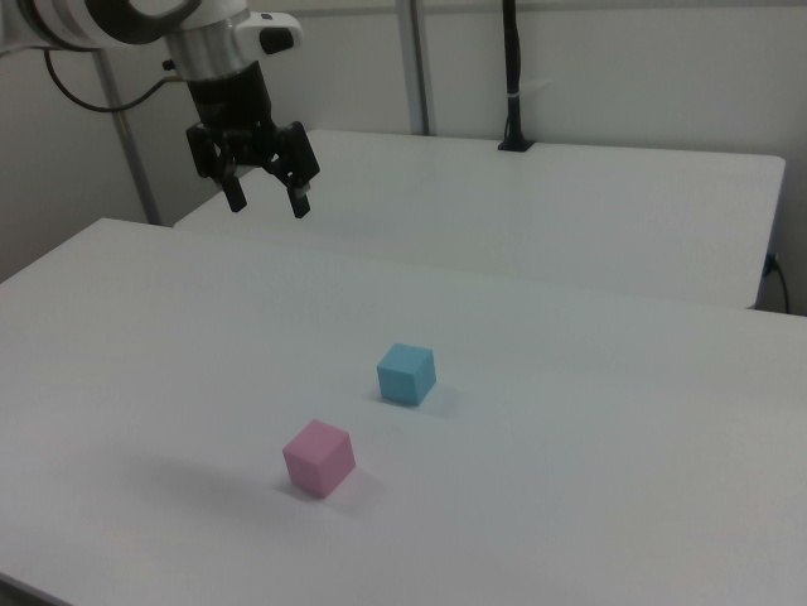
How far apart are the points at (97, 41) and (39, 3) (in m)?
0.056
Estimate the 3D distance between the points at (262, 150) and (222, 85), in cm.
8.0
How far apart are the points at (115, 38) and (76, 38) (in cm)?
4.8
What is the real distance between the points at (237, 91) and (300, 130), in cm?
7.4
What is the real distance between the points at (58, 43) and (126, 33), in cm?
9.3
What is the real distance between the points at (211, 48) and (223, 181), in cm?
17.1
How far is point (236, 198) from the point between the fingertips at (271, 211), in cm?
4.6
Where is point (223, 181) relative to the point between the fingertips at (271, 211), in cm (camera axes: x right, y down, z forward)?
-5.2, -3.3, -1.1
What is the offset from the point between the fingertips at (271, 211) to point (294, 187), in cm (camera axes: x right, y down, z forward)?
3.3, -2.0, -5.0
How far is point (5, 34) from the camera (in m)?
0.669
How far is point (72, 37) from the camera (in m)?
0.666
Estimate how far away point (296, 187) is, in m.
0.817
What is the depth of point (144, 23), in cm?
64.2
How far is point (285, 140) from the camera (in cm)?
77.8
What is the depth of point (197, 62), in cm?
73.0
